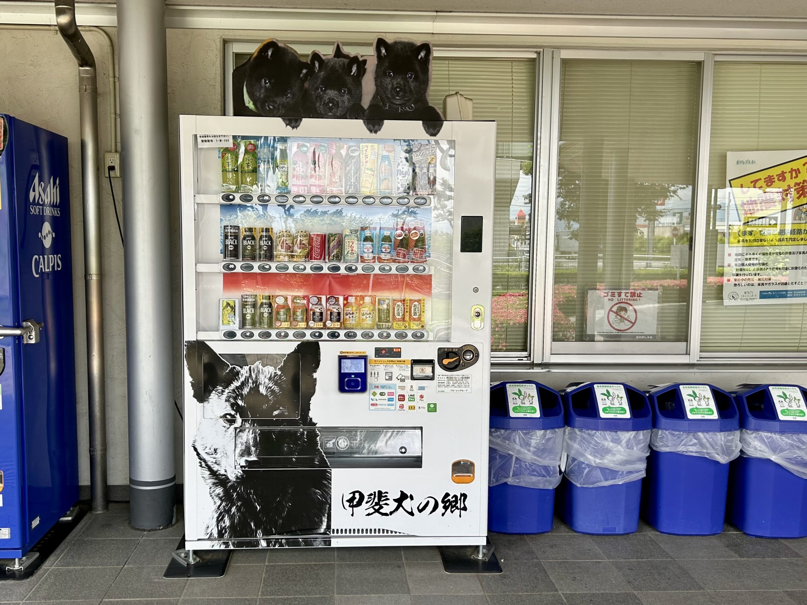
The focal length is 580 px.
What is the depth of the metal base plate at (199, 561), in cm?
284.8
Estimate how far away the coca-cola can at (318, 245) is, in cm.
280.1
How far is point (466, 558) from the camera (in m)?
2.906
